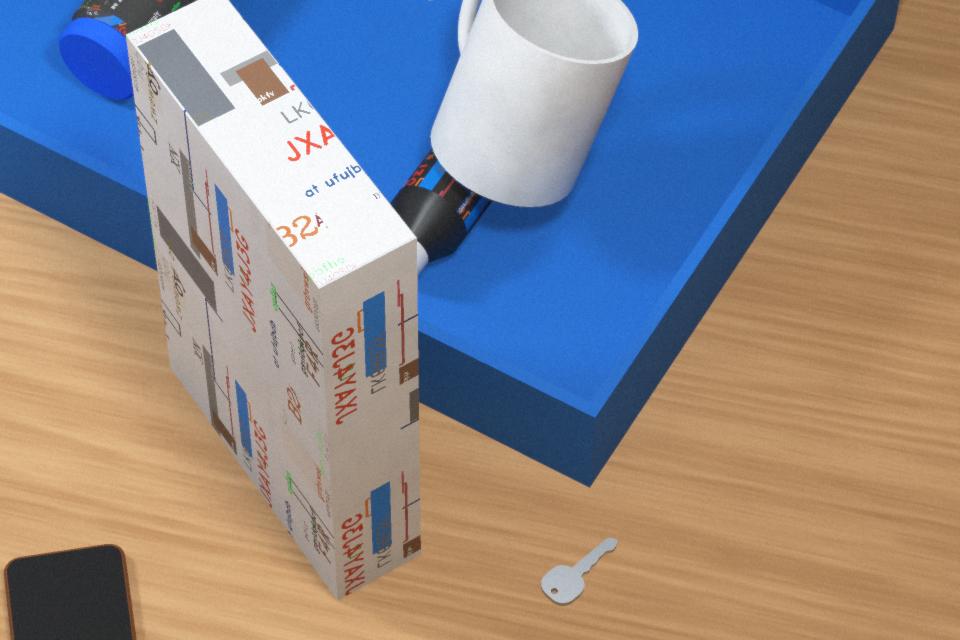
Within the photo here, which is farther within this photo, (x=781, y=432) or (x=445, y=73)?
(x=445, y=73)

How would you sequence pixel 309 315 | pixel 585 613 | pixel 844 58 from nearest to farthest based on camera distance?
pixel 309 315 → pixel 585 613 → pixel 844 58

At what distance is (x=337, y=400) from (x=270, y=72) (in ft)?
0.555

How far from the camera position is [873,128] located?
190.3 cm

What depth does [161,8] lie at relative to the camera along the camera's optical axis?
187.1 cm

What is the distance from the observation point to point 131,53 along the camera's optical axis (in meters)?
1.550

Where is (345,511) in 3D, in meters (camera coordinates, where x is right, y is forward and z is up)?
(-0.072, 1.635, -0.103)

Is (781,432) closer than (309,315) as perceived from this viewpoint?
No

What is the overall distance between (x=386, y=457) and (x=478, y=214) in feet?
0.833

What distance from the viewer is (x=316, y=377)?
5.025ft

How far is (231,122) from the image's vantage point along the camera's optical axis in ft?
4.958

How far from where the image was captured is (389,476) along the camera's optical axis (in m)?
1.635

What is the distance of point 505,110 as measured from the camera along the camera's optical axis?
1.744m

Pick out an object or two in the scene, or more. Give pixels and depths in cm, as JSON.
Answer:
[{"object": "jar", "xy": [106, 42], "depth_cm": 185.0}, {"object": "key", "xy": [572, 577], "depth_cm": 171.4}]

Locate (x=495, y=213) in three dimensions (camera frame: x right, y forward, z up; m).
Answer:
(0.009, 1.859, 0.065)

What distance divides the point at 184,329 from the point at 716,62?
0.414 meters

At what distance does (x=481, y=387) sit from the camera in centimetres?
173.2

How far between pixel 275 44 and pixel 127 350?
246mm
